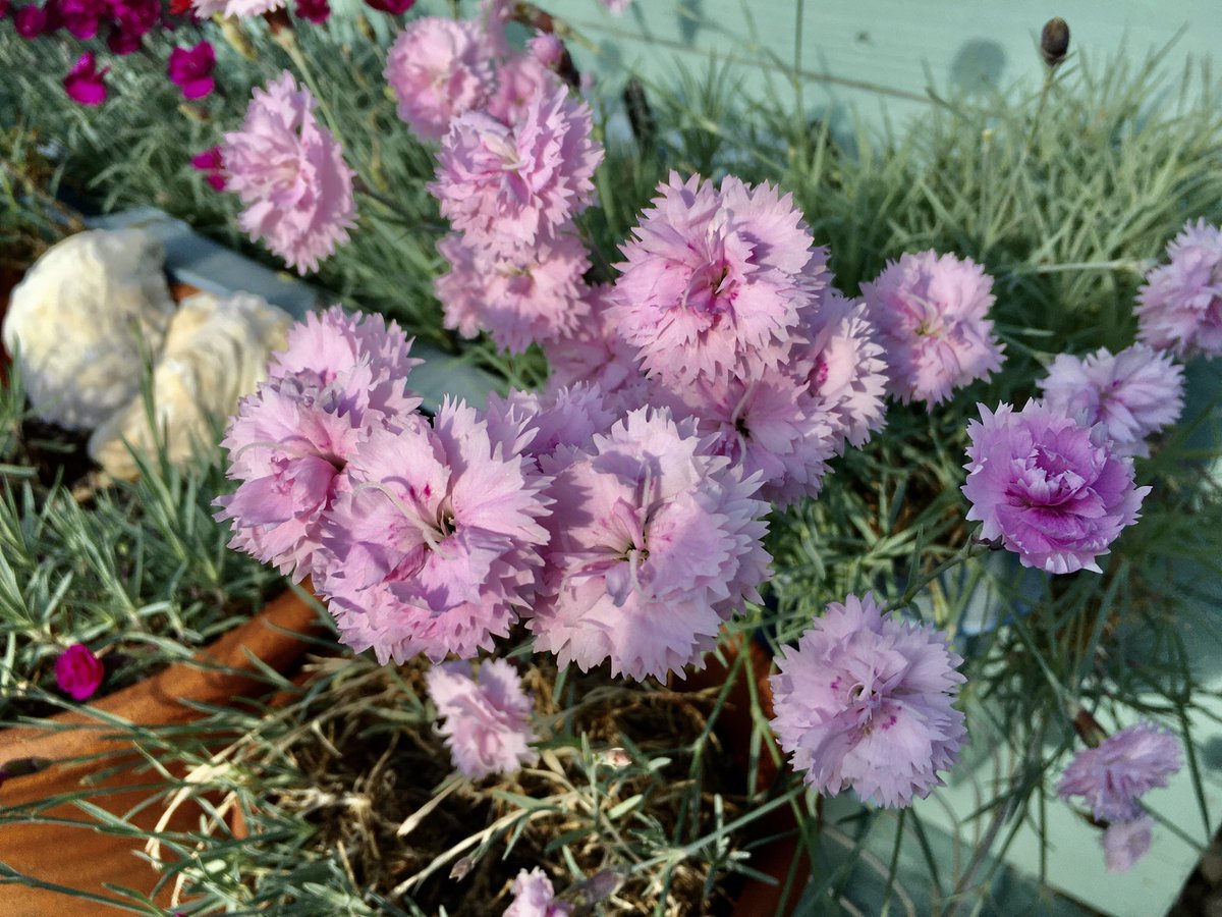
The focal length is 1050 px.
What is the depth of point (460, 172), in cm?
24.3
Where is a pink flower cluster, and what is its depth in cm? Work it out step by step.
Location: (487, 508)
Edge pixels: (227, 445), (760, 582)
Apparent span = √((760 − 227)² + (582 − 445)²) = 550 px
Physical span ≈ 9.8 cm
Depth = focal length × physical span / apparent span = 1050 × 9.8 / 550 = 18.7 cm
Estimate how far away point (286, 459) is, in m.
0.20
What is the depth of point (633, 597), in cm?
18.6
